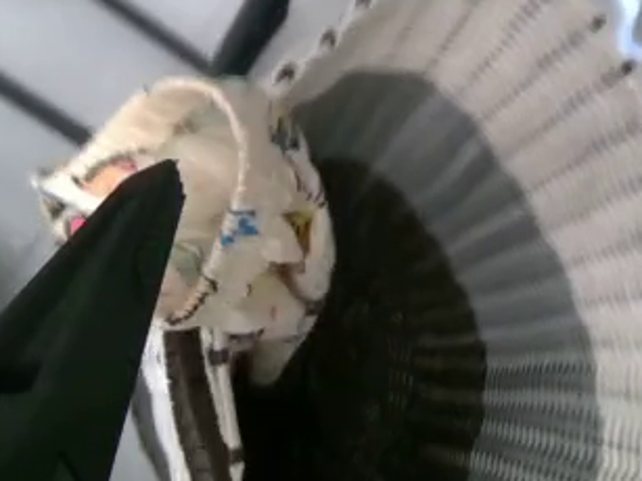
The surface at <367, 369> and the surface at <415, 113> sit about 30.4 cm from each other.
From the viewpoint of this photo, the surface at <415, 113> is 55.1 cm away.
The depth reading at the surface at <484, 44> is 45.4 cm.
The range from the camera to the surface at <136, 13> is 74.4 cm.
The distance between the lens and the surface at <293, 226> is 22.7 cm.
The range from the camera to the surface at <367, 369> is 73.4 cm.
